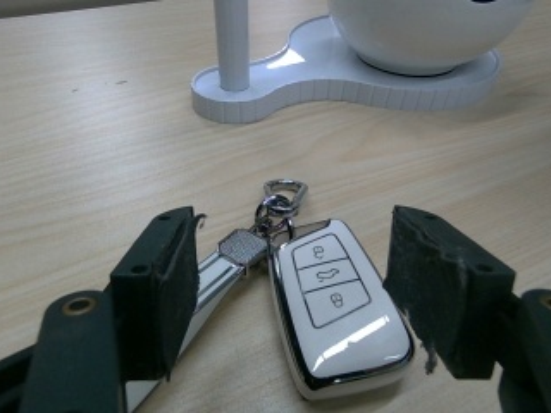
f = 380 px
How far into the scene is the point at column 235, row 64, counting from the camera?
23.3 centimetres
For the car key seen at column 333, row 305 and the point at column 173, row 345, whose distance to the camera is larger?
the car key seen at column 333, row 305
How far is the point at column 210, row 345 from me, looking through this camera?
13.2 centimetres
